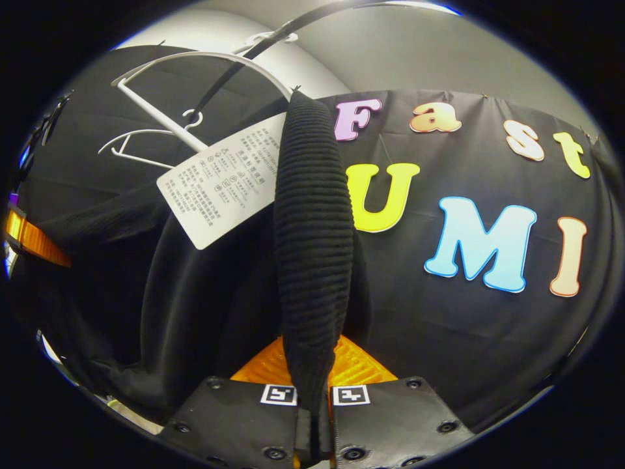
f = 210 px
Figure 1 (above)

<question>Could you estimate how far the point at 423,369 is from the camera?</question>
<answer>The estimated depth of the point at 423,369 from the camera is 44.5 cm.</answer>
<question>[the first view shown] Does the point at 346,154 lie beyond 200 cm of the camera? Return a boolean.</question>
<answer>false</answer>
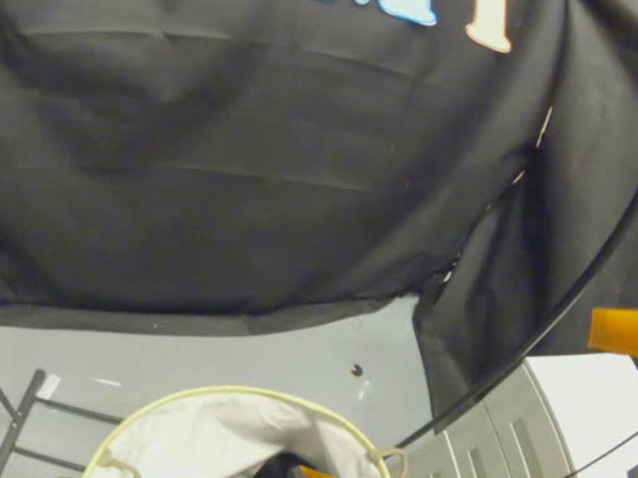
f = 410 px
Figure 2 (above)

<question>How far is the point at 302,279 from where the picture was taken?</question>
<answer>As far as I can tell, the point at 302,279 is 130.9 cm from the camera.</answer>
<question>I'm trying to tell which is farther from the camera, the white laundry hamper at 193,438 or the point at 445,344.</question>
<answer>Of the white laundry hamper at 193,438 and the point at 445,344, the more distant from the viewpoint is the point at 445,344.</answer>
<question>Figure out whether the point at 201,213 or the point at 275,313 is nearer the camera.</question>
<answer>Out of the point at 275,313 and the point at 201,213, closest to the camera is the point at 201,213.</answer>
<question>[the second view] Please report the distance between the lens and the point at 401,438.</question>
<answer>As far as I can tell, the point at 401,438 is 125.2 cm from the camera.</answer>
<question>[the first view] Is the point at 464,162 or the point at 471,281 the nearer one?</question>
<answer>Between the point at 464,162 and the point at 471,281, the one more in the foreground is the point at 471,281.</answer>
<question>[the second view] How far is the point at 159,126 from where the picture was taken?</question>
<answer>The image puts the point at 159,126 at a depth of 82.0 cm.</answer>
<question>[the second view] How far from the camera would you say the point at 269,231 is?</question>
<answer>The point at 269,231 is at a depth of 112.9 cm.</answer>
